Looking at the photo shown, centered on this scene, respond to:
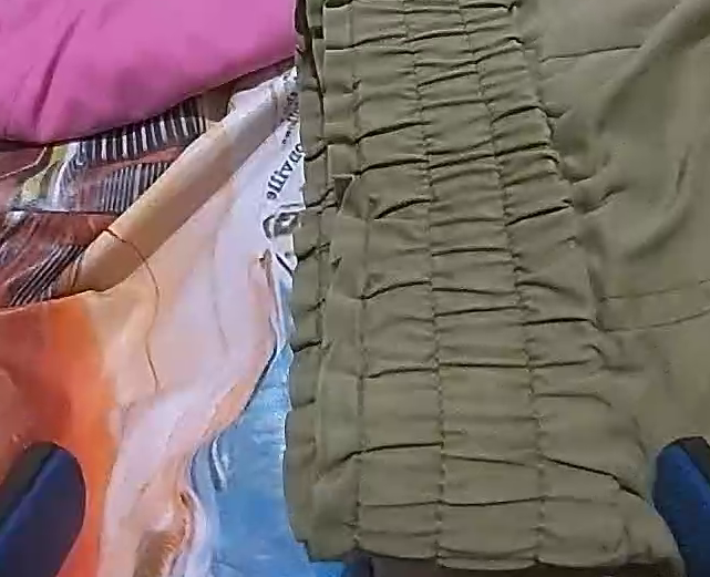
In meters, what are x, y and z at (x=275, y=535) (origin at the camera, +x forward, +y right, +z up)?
(0.144, -0.018, -0.055)

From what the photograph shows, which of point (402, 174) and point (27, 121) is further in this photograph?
point (27, 121)

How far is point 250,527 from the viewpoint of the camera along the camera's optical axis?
148 mm

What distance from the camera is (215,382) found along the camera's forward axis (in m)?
0.196

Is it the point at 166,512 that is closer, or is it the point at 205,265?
the point at 166,512

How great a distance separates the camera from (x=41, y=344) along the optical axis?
224 mm

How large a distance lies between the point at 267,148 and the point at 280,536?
0.148 meters

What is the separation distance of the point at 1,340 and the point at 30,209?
0.066 meters

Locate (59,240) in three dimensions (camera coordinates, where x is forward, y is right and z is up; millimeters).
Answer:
(239, -111, 17)

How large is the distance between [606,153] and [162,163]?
195 mm

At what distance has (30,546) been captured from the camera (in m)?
0.085

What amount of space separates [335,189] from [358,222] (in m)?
0.011

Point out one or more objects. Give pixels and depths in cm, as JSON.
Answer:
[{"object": "newspaper-print bedspread", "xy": [250, 539], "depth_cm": 14.6}]

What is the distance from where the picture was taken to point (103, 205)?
0.268m

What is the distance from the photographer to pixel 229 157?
24.3 cm

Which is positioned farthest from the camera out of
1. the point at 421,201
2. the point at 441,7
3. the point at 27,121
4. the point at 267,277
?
the point at 27,121

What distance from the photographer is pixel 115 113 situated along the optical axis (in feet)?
0.921

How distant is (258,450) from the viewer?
16.1 centimetres
